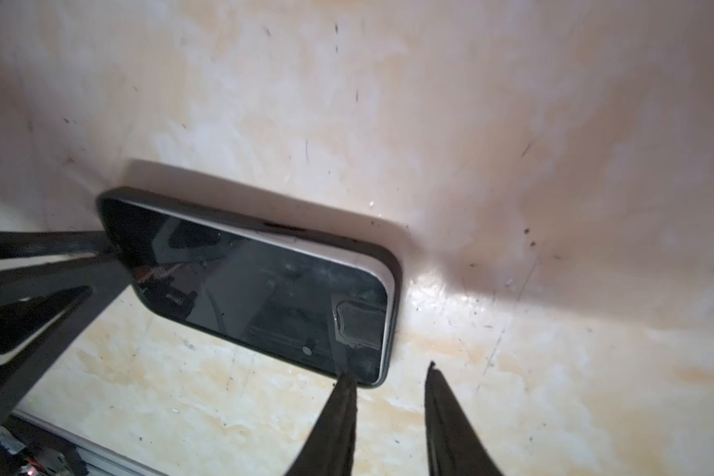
Query: I need to center on the phone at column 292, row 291. Shift left or right?
A: left
B: right
Result: A
Query: how far till the fingertips are even with the phone
(in cm) A rough figure will do.
Result: 4cm
Query: Using the camera on my hand, how far up or down is the phone from where I point in cm? A rough figure will do.
Result: 1cm up
